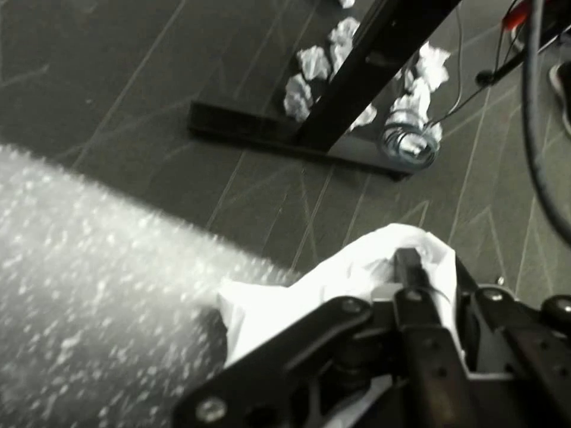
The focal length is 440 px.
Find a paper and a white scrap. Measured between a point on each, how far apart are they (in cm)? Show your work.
Paper: pixel (260, 308), depth ≈ 14.9 cm
White scrap: pixel (313, 60), depth ≈ 119.0 cm
Difference in the image plane ≈ 46.3 cm
Depth difference = 119.0 - 14.9 = 104.1 cm
Total distance = sqrt(difference in the image plane^2 + depth difference^2) = sqrt(46.3^2 + 104.1^2) = 113.9 cm
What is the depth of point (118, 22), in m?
1.052
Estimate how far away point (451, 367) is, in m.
0.090
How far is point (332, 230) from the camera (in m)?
1.139
